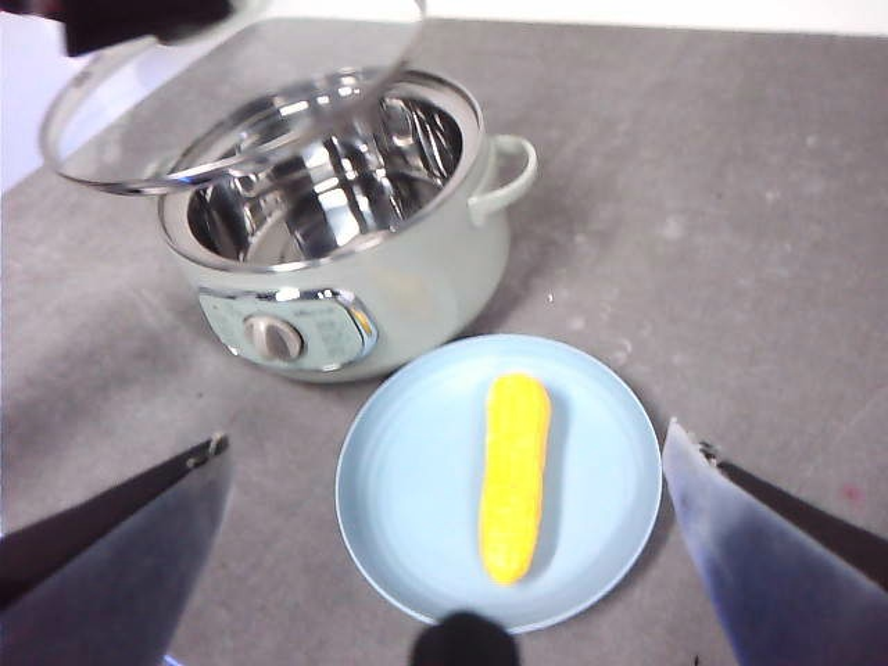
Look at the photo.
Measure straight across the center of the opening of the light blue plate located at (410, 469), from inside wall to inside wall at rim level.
around 190 mm
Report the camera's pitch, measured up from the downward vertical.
around 42°
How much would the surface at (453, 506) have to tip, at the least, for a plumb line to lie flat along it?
around 89°
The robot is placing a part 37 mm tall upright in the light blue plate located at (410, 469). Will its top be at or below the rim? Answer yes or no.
no
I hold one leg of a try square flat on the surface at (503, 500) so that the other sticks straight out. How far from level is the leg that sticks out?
around 86°
